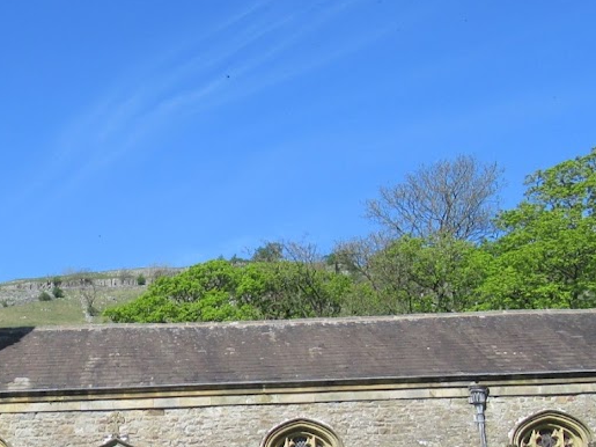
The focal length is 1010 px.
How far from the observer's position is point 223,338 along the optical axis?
952 inches

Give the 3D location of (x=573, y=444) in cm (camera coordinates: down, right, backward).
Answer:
(479, 592, -2239)

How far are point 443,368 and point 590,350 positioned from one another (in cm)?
365

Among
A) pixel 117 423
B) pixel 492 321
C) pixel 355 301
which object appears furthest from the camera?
pixel 355 301

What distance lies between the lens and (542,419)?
2235 centimetres

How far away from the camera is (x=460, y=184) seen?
4618 cm

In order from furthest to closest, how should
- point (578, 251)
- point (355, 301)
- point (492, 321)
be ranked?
point (355, 301) > point (578, 251) > point (492, 321)

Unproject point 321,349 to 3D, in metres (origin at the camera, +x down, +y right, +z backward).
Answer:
(2.93, 0.53, -23.63)

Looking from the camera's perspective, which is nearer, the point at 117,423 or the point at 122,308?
the point at 117,423

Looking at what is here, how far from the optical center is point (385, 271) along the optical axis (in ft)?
138

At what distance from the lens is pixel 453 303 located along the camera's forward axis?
1623 inches

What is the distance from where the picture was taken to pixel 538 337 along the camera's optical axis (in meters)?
24.5

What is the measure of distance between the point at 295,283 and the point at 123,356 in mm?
21664

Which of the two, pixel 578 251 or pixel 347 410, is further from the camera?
pixel 578 251

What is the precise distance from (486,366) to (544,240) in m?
15.0

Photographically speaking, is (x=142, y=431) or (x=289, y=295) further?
(x=289, y=295)

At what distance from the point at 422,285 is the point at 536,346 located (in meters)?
17.4

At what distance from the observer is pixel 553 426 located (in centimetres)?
2248

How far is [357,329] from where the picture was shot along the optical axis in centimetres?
2489

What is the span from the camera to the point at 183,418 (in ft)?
70.1

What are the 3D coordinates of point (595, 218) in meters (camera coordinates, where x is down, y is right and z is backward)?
(-0.14, 10.62, -37.82)

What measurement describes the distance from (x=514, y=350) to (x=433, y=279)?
17332 mm

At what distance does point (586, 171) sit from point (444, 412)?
19540 mm
